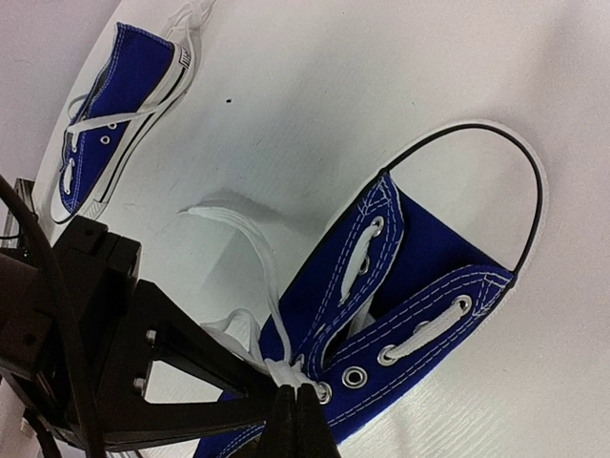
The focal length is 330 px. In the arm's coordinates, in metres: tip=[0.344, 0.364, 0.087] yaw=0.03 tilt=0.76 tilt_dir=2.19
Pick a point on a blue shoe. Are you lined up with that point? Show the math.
Blue shoe: at (147, 73)
Where the gripper would land if it went straight down: (340, 369)
Error right in the image ≈ -0.169 m
Error up in the image ≈ 0.204 m
Image right, in the arm's axes = (cos(yaw), sin(yaw)) = (cos(0.03), sin(0.03)) = (1.000, 0.030)
Image up, in the arm's axes = (-sin(yaw), cos(yaw)) = (-0.030, 1.000)
Move = error right · image right + error up · image up = -0.169 · (1.000, 0.030) + 0.204 · (-0.030, 1.000) = (-0.175, 0.199) m
New position = tip + move = (0.344, 0.364) + (-0.175, 0.199) = (0.169, 0.563) m
Distance to move = √((-0.175)² + 0.199²) = 0.265 m
Lined up (within 0.02 m)? 0.265 ≥ 0.02, so no
